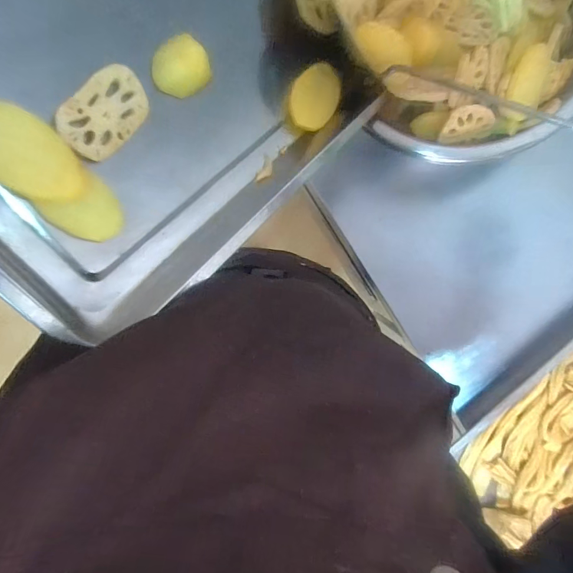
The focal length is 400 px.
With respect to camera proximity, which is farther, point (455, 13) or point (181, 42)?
point (455, 13)

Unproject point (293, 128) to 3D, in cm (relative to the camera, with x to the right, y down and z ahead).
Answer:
(0.8, -17.3, 44.0)

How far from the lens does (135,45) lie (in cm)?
33.1

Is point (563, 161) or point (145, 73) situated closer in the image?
point (145, 73)

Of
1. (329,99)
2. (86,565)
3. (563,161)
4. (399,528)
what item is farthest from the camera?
(563,161)

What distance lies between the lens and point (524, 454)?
58.1 cm

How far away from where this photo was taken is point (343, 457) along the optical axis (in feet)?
0.70

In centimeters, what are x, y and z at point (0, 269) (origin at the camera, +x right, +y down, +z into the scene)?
(-18.0, -1.0, 25.3)

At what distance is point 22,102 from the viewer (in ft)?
0.94

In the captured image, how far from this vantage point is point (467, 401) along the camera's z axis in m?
0.60

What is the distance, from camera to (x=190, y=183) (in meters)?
0.37

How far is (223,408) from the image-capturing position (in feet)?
0.73

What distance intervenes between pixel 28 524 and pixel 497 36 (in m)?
0.59

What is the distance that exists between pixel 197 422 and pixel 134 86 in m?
0.27

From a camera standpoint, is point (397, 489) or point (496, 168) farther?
point (496, 168)

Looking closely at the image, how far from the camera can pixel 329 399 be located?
0.25m

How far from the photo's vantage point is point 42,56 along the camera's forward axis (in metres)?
0.29

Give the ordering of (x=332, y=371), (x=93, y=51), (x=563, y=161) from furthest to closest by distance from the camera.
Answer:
(x=563, y=161) → (x=93, y=51) → (x=332, y=371)

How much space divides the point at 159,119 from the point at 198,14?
10.7 centimetres

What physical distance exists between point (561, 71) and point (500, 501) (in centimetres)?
59.1

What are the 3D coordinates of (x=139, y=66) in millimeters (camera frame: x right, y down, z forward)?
(-121, -180, 332)

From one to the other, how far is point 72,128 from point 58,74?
0.04 meters

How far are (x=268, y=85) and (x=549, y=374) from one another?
0.56 m
